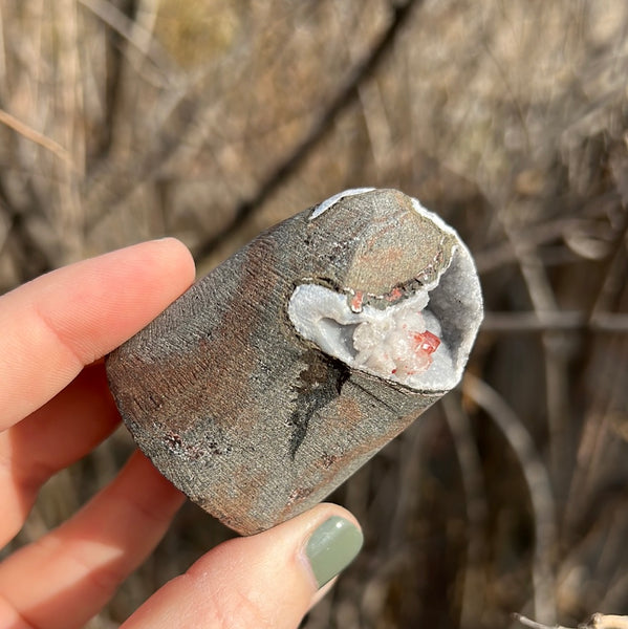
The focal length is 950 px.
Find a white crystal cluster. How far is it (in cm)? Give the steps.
Pixel: (374, 334)
Opposite edges: (288, 305), (452, 366)
Apparent span = sqrt((452 - 288)^2 + (366 - 305)^2) = 175 px
True span: about 2.9 cm
Depth = focal length * true span / apparent span = 950 * 2.9 / 175 = 15.7 cm
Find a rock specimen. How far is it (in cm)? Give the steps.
Pixel: (302, 355)
Opposite edges: (154, 462), (456, 239)
Apparent span = sqrt((456 - 154)^2 + (462 - 239)^2) = 375 px
True span: about 6.4 cm
Depth = focal length * true span / apparent span = 950 * 6.4 / 375 = 16.2 cm
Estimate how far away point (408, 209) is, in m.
0.161
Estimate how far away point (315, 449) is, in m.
0.165
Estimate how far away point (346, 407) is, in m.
0.161
